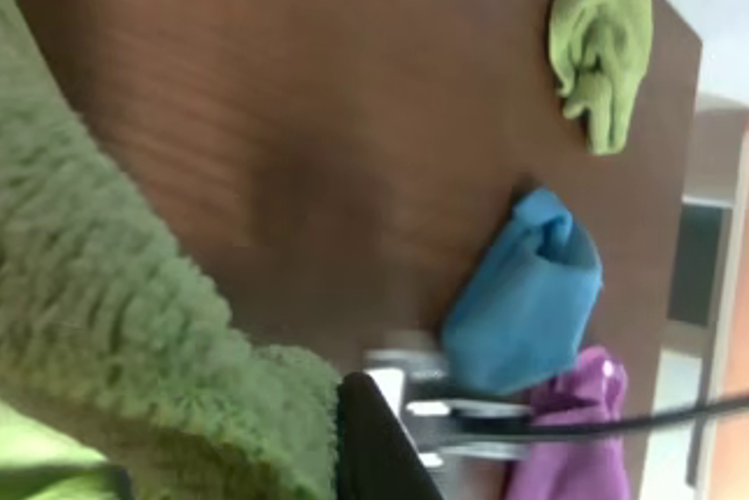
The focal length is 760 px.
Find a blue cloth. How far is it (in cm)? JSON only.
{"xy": [517, 322], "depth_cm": 55.0}
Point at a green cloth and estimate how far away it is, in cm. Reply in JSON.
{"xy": [598, 15], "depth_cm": 65.8}
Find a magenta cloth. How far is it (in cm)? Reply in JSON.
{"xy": [568, 494], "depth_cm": 64.8}
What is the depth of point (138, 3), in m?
0.350
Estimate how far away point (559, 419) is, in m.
0.662
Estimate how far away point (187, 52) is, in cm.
37.3
